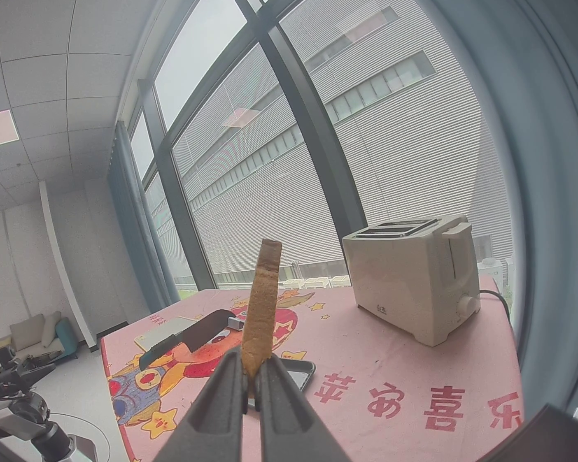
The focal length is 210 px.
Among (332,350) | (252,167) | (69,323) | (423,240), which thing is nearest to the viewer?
(423,240)

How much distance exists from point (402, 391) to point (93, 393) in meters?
2.598

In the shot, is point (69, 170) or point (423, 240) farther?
point (69, 170)

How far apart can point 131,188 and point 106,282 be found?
2.114 meters

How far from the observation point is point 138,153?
2302mm

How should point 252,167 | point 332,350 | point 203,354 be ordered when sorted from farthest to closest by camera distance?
point 252,167 > point 203,354 > point 332,350

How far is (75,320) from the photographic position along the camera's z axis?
232.3 cm

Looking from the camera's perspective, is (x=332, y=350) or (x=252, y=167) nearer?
(x=332, y=350)

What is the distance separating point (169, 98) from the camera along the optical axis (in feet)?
5.167

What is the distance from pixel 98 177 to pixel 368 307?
4.534 m

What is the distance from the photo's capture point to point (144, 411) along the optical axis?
0.236 m

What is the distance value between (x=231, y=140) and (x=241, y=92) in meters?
0.272

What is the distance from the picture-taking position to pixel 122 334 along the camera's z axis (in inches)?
25.23

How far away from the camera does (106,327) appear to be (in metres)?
2.676

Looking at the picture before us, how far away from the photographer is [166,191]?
5.546 feet

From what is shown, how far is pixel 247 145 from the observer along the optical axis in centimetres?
106.6

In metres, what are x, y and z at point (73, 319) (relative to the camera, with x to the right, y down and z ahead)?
(-3.616, 1.509, 2.314)

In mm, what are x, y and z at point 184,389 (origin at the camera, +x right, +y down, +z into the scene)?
(-179, 289, 294)

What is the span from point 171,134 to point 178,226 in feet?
2.675

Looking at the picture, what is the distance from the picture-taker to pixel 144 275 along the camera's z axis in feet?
8.325

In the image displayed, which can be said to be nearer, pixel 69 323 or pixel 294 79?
pixel 294 79

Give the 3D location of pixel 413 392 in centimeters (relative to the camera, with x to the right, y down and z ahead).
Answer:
(15.5, 18.5, 19.7)

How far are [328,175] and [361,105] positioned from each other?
0.903 feet
